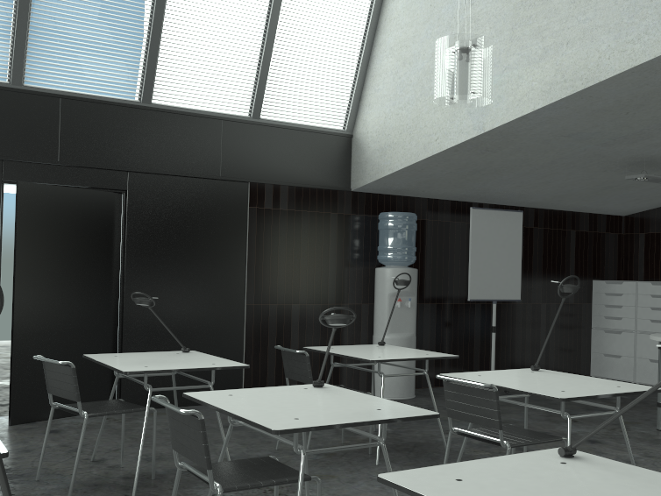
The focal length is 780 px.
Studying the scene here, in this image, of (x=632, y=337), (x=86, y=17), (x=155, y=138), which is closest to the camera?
(x=86, y=17)

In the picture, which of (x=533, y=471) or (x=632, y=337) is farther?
(x=632, y=337)

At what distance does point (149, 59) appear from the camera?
652cm

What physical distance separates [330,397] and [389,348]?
2.28 m

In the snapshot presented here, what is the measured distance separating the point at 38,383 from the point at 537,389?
158 inches

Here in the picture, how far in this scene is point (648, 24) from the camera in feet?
15.4

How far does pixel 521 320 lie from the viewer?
28.5 feet

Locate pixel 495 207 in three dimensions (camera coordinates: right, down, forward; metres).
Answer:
(1.83, -0.45, 8.52)

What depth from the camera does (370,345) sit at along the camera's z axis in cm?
569

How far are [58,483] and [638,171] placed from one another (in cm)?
577

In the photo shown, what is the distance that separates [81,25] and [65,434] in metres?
3.11

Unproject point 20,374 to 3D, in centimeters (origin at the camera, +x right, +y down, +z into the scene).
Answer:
(-229, 94, 589)

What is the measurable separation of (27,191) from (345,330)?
123 inches

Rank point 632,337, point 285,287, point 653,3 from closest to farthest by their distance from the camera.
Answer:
point 653,3, point 285,287, point 632,337

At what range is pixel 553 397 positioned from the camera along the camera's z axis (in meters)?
3.37

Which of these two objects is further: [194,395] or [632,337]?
[632,337]

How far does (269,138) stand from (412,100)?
1359 millimetres

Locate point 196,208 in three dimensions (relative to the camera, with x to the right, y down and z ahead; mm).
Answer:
(-1152, -343, 6821)

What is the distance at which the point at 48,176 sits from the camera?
623cm

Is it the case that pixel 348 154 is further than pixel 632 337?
No

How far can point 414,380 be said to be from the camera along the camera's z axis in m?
7.40

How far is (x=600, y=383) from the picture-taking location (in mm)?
3827

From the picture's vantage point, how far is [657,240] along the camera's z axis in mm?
9152
